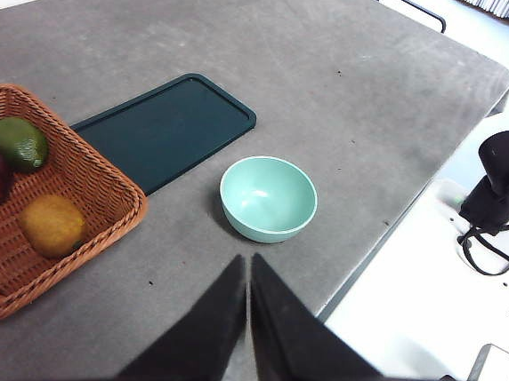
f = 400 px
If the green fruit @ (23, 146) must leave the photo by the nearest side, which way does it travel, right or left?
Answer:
Left
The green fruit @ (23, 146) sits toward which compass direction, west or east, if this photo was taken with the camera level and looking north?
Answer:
West
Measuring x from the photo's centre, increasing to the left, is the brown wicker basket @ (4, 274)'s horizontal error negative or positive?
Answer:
Positive
